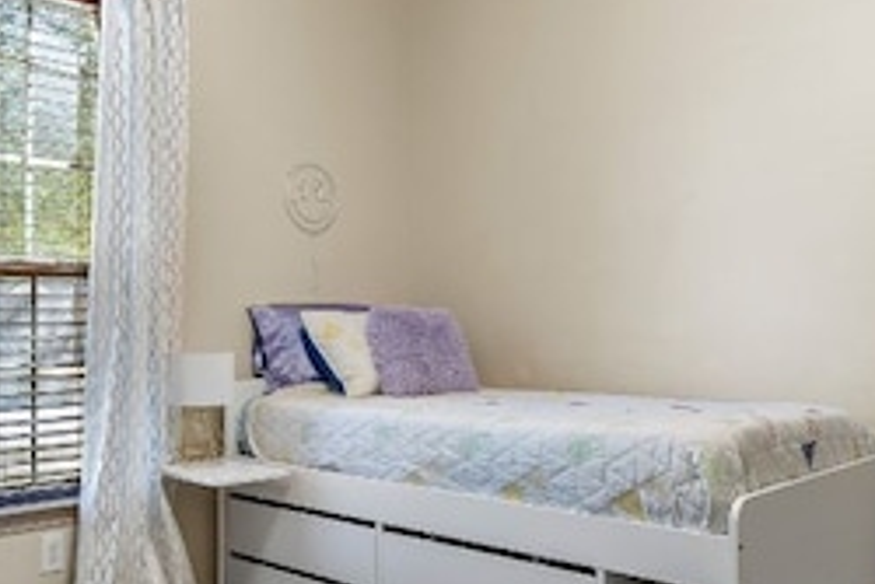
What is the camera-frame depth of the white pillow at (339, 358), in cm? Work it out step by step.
Opposite edges: (347, 310), (347, 397)
Physical size across the view ≈ 31.0 cm
Size in the image = 397 - 310 = 87 px
Focal length ≈ 980 px
Depth = focal length × physical size / size in the image = 980 × 31.0 / 87 = 349.2 cm
